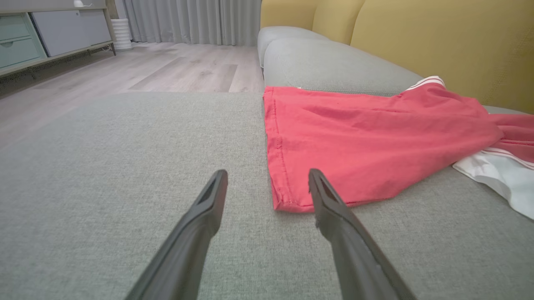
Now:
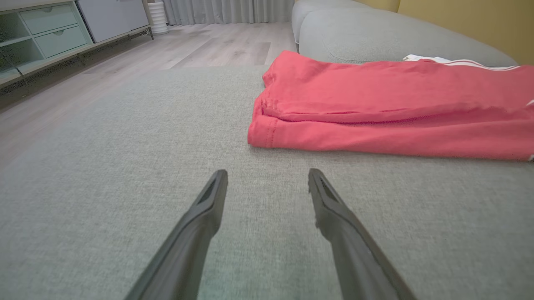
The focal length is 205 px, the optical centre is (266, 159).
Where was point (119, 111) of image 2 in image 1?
[66, 140]
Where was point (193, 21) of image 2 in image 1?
[160, 39]
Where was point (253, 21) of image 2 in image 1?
[221, 43]
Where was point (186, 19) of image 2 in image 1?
[152, 37]
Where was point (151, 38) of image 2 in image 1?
[113, 54]
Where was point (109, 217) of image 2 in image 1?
[46, 257]
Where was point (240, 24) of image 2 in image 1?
[207, 45]
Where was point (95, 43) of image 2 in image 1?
[49, 57]
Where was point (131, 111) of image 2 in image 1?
[79, 140]
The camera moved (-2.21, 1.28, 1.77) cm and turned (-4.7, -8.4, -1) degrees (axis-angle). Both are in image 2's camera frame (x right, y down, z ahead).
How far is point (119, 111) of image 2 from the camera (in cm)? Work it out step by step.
In image 1: (66, 140)
Lens distortion: too large to triangulate
Estimated depth ≈ 26.3 cm
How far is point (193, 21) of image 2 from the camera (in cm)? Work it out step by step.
In image 1: (160, 39)
Lens distortion: small
Corrected for the turn = (160, 39) rotated by (4.7, 8.4, 1) degrees = (193, 22)
Parallax in y = 22 - 21 = 1 px, too small to triangulate
Estimated depth ≈ 316.0 cm
